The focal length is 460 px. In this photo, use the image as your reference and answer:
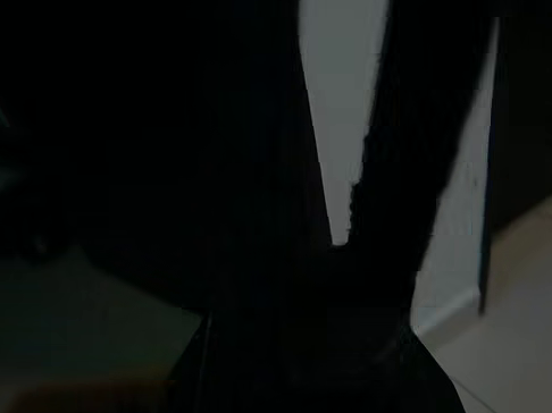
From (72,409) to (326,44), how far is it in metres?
0.755

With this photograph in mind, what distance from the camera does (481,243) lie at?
0.824 m

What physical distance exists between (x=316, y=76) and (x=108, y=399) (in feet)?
2.155

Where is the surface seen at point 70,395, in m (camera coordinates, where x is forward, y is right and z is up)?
(0.800, -0.368, -0.339)

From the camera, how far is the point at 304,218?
1.885 feet

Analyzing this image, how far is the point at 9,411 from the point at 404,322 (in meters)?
0.929

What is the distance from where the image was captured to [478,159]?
739 millimetres

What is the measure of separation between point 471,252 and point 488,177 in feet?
0.452

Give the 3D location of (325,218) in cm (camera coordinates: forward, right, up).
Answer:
(58.2, 6.1, -1.5)

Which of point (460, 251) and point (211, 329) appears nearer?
point (211, 329)

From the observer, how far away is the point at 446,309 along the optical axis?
2.774 feet

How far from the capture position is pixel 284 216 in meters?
0.602

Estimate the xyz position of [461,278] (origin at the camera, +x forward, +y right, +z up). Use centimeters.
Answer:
(83.3, 33.0, -12.9)

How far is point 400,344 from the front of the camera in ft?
0.227

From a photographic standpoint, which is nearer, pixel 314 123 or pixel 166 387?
pixel 166 387

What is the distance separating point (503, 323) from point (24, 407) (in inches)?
35.77

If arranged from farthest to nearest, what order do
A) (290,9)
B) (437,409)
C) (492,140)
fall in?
(492,140) → (290,9) → (437,409)

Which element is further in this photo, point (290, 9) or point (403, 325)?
point (290, 9)

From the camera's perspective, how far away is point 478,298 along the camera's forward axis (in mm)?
888

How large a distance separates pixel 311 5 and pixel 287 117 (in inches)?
4.45

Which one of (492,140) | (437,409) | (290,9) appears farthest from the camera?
(492,140)

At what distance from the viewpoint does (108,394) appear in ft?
2.584

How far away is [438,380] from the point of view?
0.073m
